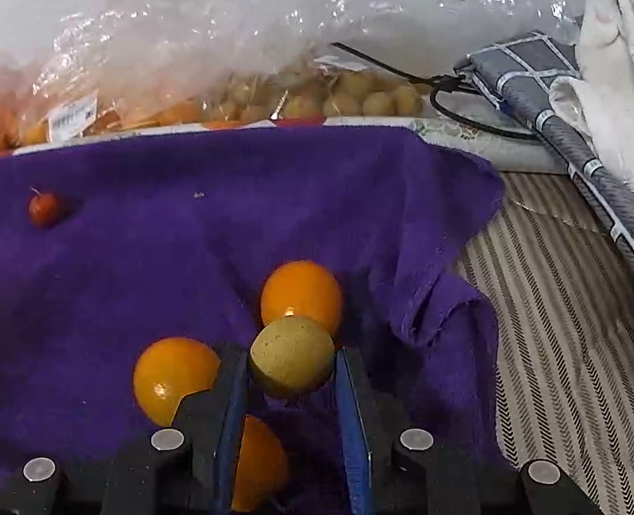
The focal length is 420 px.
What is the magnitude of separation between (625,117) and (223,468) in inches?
8.84

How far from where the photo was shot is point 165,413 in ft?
0.409

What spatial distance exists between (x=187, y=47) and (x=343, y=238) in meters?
0.203

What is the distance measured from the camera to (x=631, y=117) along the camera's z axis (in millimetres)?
161

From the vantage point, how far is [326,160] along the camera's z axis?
0.220m

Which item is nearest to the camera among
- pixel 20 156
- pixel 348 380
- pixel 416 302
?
pixel 348 380

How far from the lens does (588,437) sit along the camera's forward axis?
12.9 centimetres

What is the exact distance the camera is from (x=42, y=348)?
6.57 inches

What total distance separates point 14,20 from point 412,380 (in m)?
0.475

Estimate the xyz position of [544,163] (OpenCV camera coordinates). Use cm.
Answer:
(14.5, -5.8, 23.6)

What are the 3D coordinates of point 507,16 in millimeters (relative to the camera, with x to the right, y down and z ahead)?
(130, -160, 230)

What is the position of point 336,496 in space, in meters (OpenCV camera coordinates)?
(0.007, 0.073, 0.115)

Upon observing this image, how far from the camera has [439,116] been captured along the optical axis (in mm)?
260

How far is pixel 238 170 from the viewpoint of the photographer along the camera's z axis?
0.232 metres

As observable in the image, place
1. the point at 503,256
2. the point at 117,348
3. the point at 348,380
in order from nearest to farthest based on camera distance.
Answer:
the point at 348,380 < the point at 117,348 < the point at 503,256

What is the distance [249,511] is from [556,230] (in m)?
0.205

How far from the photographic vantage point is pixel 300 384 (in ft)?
0.376

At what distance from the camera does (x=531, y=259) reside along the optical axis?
0.197 metres

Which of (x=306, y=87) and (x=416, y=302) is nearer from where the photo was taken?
(x=416, y=302)

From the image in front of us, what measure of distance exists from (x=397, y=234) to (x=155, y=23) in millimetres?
261

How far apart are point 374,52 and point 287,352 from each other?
24.6cm

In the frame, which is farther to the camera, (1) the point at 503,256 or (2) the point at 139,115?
(2) the point at 139,115

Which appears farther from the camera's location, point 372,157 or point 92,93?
point 92,93
